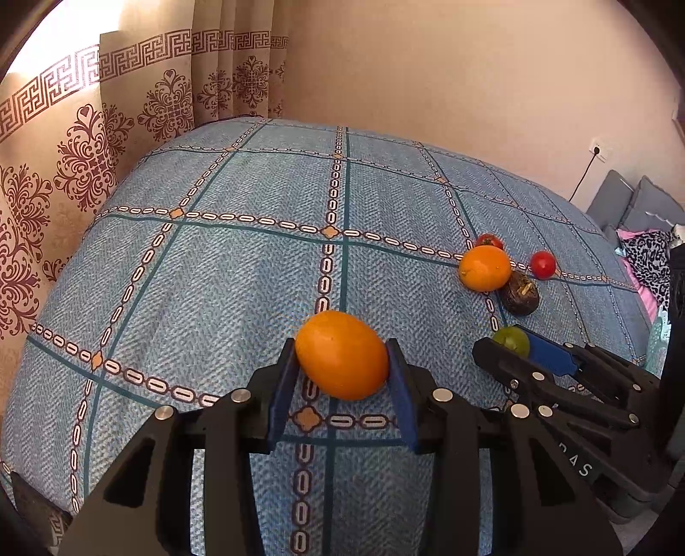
Do you think the blue patterned cloth near (239, 278) or the plain wall near (449, 76) is closer to the camera?
=> That would be the blue patterned cloth.
How much farther from the camera is the spot at (309, 194) than the spot at (414, 377)?
=> The gap is 5.0in.
So is the oval orange fruit near (341, 361) further from the camera than 2in, would you say? Return a boolean.
=> True
From where this photo was taken, how far away is the spot at (543, 249)?
=> Its depth is about 9.4in.
Going by depth from the camera, is the spot at (478, 164) the nearer one relative to the spot at (153, 208)? Return a boolean.
=> False
Need the farther of the spot at (284, 226) and the spot at (495, 445) from the camera.
=> Looks like the spot at (284, 226).
Compute the norm of the vector from the plain wall near (449, 76) to the oval orange fruit near (341, 361).
=> approx 43.2in
